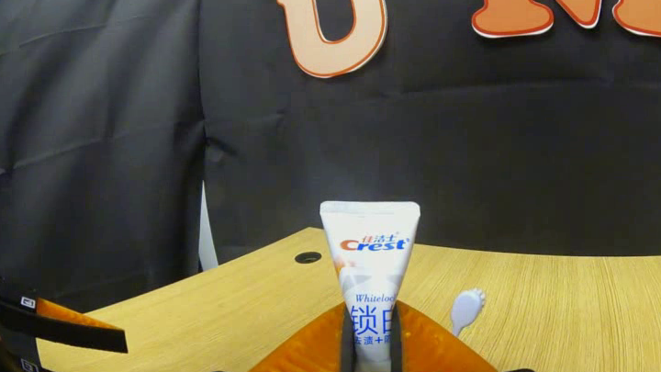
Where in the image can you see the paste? [369, 254]
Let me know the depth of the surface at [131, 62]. It's roughly 72.9 centimeters from the lens.
